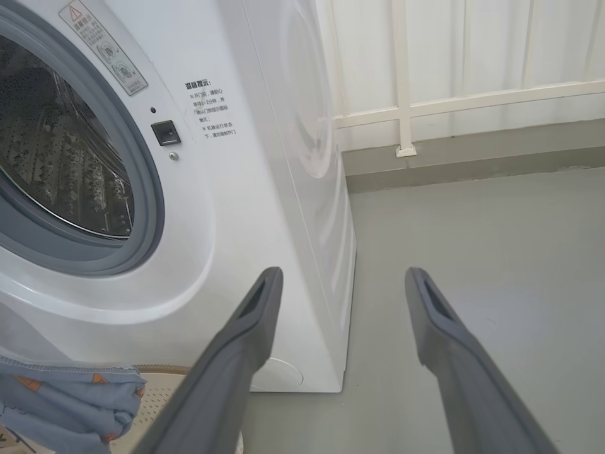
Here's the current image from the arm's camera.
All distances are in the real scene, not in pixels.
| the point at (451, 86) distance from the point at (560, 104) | 414 mm. |
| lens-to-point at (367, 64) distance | 955 mm. |
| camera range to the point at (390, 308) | 633 mm. |
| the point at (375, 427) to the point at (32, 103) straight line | 814 mm. |
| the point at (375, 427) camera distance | 461 mm. |
